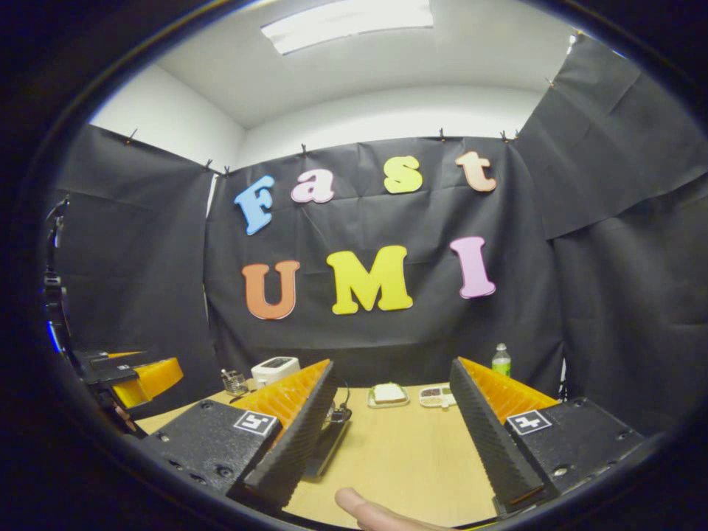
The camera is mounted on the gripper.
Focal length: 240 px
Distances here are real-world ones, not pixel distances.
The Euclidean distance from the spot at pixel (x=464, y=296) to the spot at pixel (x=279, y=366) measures 82.8 cm.
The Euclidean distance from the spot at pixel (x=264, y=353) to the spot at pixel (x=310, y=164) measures 120.7 cm.
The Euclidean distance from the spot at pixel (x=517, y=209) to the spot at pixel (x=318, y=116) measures 211.8 cm.
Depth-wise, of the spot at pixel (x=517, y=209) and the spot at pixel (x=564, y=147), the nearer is the spot at pixel (x=564, y=147).
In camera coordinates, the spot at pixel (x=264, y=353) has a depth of 102.6 cm.
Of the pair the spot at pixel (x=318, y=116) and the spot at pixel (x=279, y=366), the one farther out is the spot at pixel (x=318, y=116).
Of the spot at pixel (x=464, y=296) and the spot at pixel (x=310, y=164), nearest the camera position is the spot at pixel (x=464, y=296).
